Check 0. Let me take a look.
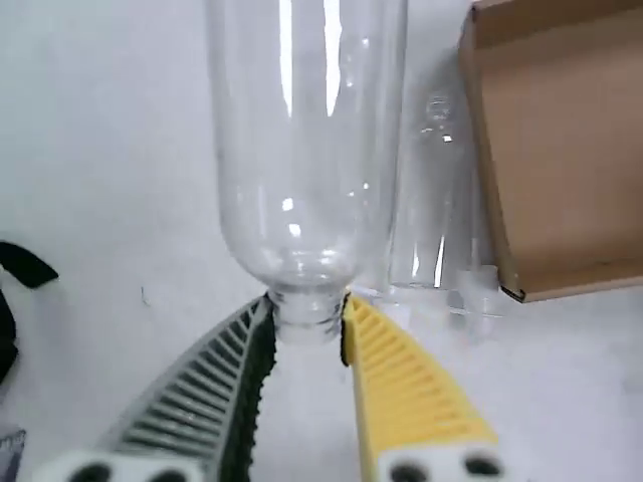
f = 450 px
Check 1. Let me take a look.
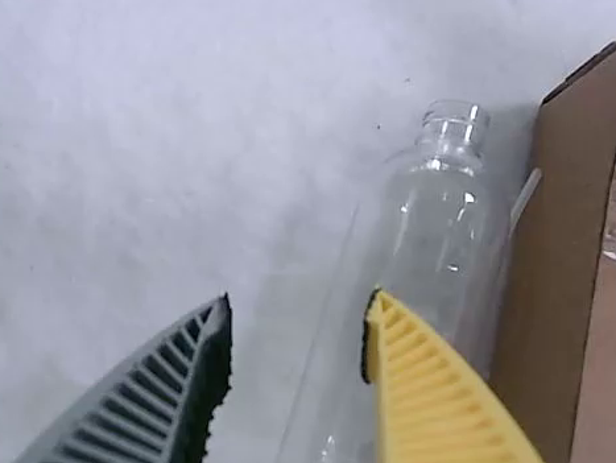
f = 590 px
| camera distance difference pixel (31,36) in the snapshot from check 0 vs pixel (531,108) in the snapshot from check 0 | 0.053 m. |
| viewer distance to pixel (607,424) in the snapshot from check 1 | 0.181 m. |
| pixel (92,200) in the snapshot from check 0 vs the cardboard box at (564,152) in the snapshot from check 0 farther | Pixel (92,200) in the snapshot from check 0. |
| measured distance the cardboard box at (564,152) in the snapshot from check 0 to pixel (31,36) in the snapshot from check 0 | 0.366 m. |
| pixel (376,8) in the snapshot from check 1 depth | 0.198 m. |
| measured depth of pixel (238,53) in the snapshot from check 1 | 0.188 m. |
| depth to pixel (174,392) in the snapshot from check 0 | 0.092 m. |
